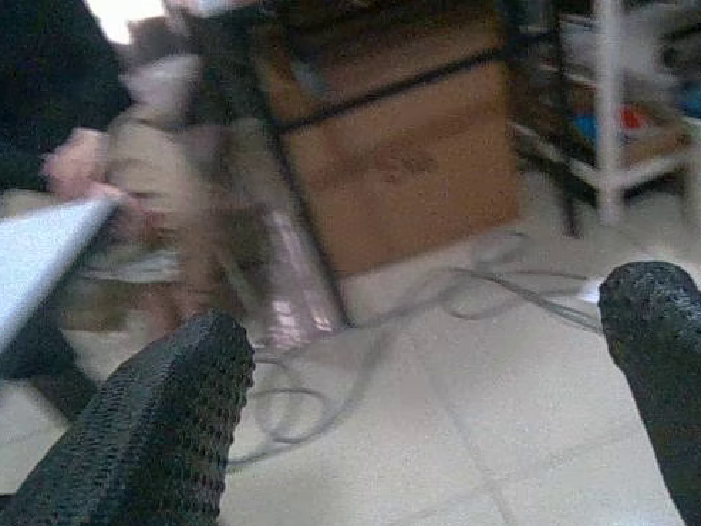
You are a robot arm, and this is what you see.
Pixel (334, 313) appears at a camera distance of 131.8 cm.
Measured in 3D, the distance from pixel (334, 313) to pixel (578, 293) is 52.7 cm.
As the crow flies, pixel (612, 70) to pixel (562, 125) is 13.7 cm.
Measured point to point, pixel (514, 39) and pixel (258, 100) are 50.5 cm apart.
